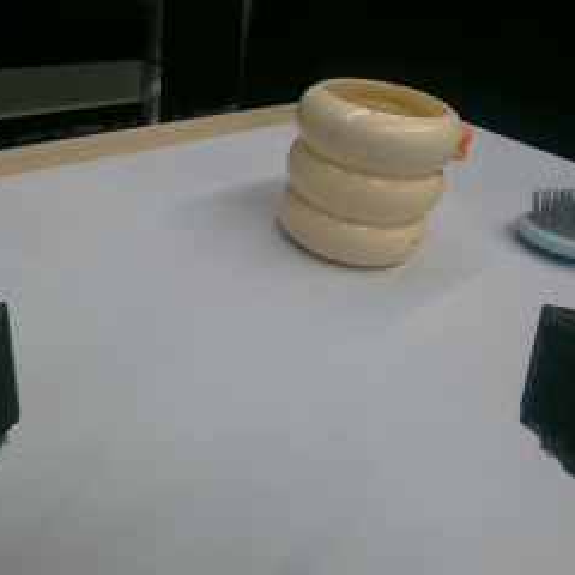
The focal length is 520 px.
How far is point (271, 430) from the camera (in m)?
0.228
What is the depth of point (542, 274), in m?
0.369
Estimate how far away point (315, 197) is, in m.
0.324
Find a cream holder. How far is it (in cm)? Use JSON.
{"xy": [382, 132], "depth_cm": 28.9}
